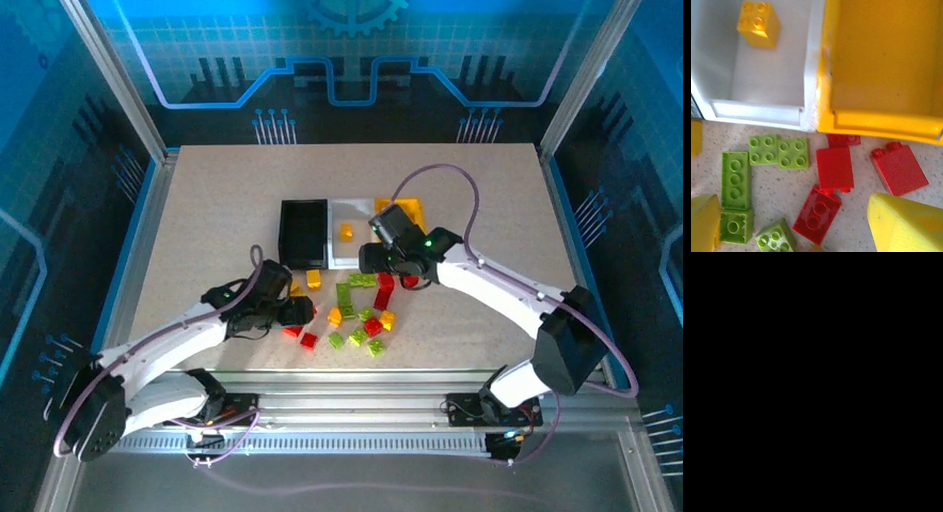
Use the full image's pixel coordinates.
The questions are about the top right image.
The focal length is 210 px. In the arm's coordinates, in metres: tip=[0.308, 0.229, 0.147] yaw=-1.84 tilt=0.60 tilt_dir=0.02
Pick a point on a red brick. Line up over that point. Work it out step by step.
Red brick: at (816, 214)
Where the gripper would land: (816, 173)
Gap right in the picture ≈ 0.001 m
Gap up in the picture ≈ -0.038 m
Picture right, in the arm's axes = (cos(yaw), sin(yaw)) = (cos(-1.84), sin(-1.84)) = (-0.266, -0.964)
Picture up, in the arm's axes = (-sin(yaw), cos(yaw)) = (0.964, -0.266)
Move = gap right × picture right + gap up × picture up = 0.001 × (-0.266, -0.964) + (-0.038) × (0.964, -0.266) = (-0.037, 0.009) m
Goal = tip + move = (0.308, 0.229) + (-0.037, 0.009) = (0.271, 0.238) m
Distance to move = √((-0.037)² + 0.009²) = 0.038 m
Lined up before the move (within 0.02 m)? 0.038 ≥ 0.02, so no
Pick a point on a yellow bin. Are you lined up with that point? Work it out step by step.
Yellow bin: at (883, 58)
Where the gripper would land: (816, 173)
Gap right in the picture ≈ 0.075 m
Gap up in the picture ≈ 0.120 m
Picture right, in the arm's axes = (cos(yaw), sin(yaw)) = (cos(-1.84), sin(-1.84)) = (-0.266, -0.964)
Picture up, in the arm's axes = (-sin(yaw), cos(yaw)) = (0.964, -0.266)
Move = gap right × picture right + gap up × picture up = 0.075 × (-0.266, -0.964) + 0.120 × (0.964, -0.266) = (0.096, -0.104) m
Goal = tip + move = (0.308, 0.229) + (0.096, -0.104) = (0.404, 0.125) m
Distance to move = √(0.096² + (-0.104)²) = 0.142 m
Lined up (within 0.02 m)? 0.142 ≥ 0.02, so no
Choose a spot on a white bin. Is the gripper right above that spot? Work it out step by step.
White bin: at (769, 79)
Where the gripper would land: (816, 173)
Gap right in the picture ≈ -0.053 m
Gap up in the picture ≈ 0.108 m
Picture right, in the arm's axes = (cos(yaw), sin(yaw)) = (cos(-1.84), sin(-1.84)) = (-0.266, -0.964)
Picture up, in the arm's axes = (-sin(yaw), cos(yaw)) = (0.964, -0.266)
Move = gap right × picture right + gap up × picture up = -0.053 × (-0.266, -0.964) + 0.108 × (0.964, -0.266) = (0.118, 0.022) m
Goal = tip + move = (0.308, 0.229) + (0.118, 0.022) = (0.426, 0.251) m
Distance to move = √(0.118² + 0.022²) = 0.120 m
Lined up (within 0.02 m)? 0.120 ≥ 0.02, so no
